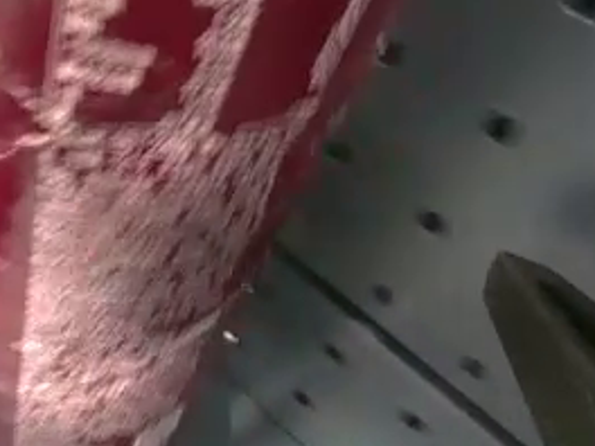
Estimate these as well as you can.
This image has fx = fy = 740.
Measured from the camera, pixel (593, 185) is 4.6 inches away.
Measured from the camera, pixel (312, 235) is 6.4 inches away.
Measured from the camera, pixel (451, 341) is 5.9 inches away.
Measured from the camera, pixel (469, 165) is 5.0 inches away.
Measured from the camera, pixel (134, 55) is 2.8 inches away.
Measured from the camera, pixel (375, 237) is 5.9 inches away.
